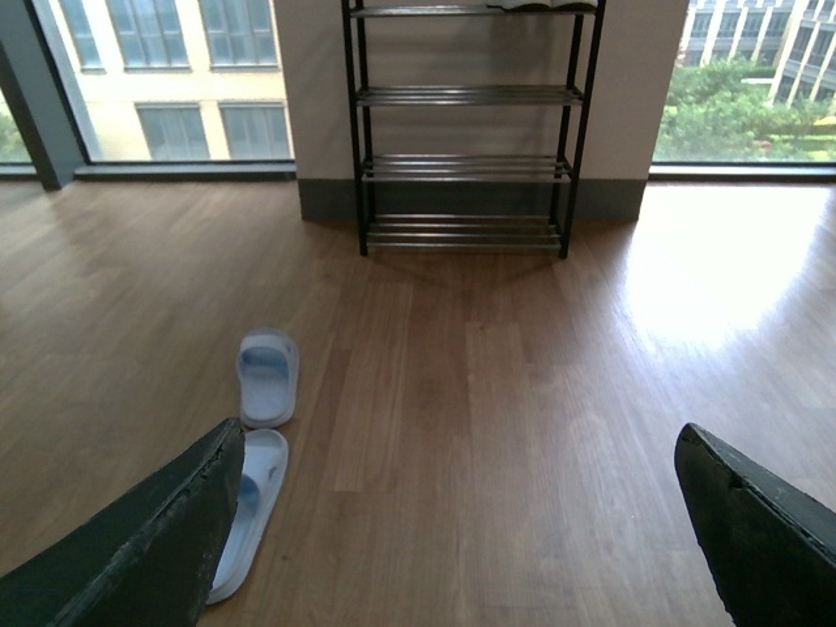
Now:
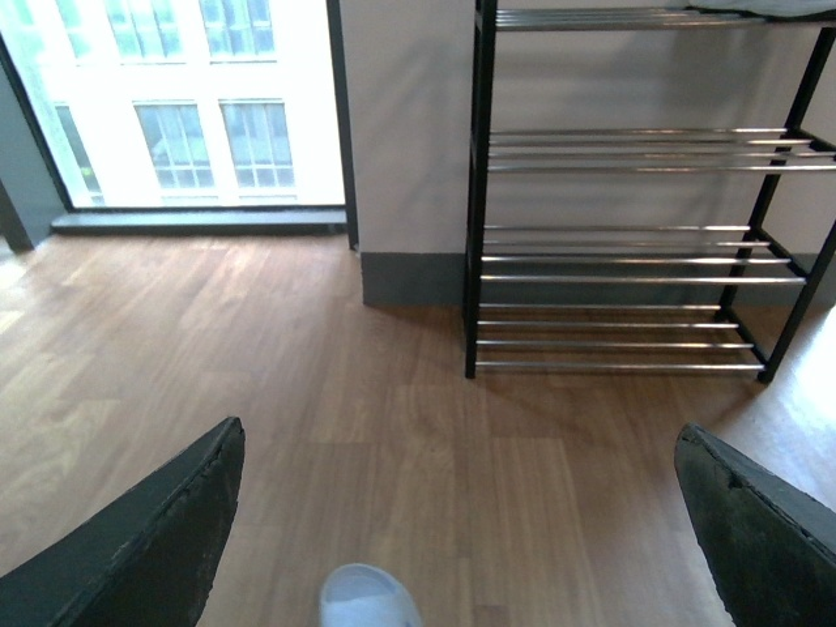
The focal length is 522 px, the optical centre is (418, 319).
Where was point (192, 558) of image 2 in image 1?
on the gripper
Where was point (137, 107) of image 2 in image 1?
[141, 110]
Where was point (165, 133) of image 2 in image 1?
[167, 135]
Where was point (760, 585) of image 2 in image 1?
on the gripper
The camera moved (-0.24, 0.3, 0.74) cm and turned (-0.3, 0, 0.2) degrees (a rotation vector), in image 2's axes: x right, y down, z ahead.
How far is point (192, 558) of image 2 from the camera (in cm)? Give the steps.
In image 1: it moves with the camera, so can't triangulate
Depth ~ 8.0 cm
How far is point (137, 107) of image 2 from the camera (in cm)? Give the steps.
In image 1: (141, 110)
Lens distortion: small
With the camera's turn undone = (141, 110) rotated by (0.3, 0, -0.2) degrees = (140, 108)
Disparity in x = 140 - 137 = 3 px, too small to triangulate
Depth ~ 147.0 cm
